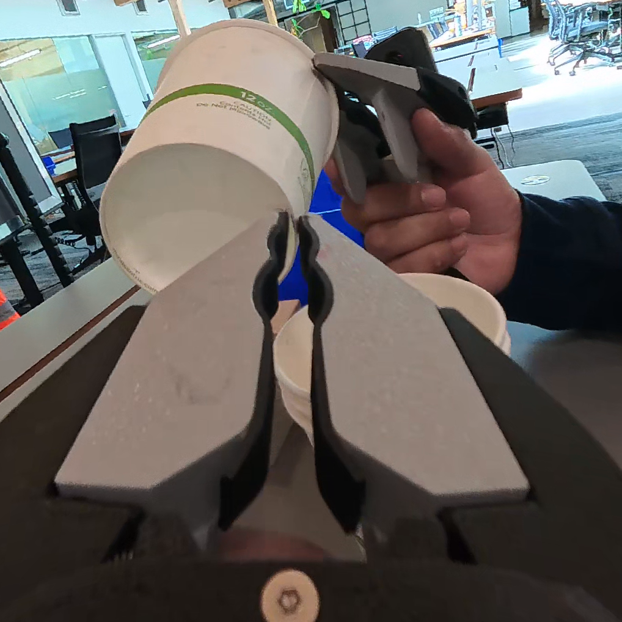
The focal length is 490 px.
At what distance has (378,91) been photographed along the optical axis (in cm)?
22.7

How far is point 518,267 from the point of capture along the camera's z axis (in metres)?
0.327

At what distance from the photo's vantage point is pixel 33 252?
4565 millimetres

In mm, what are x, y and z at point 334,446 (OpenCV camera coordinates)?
(3, 19, 73)

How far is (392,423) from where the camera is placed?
7.5 centimetres

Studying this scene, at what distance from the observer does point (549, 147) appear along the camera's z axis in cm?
335.1

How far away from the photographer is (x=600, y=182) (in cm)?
261.0

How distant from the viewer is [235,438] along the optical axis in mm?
72

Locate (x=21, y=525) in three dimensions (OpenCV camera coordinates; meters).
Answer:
(-0.035, 0.025, 0.062)

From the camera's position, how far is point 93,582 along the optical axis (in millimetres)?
54

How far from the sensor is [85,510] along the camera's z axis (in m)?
0.064
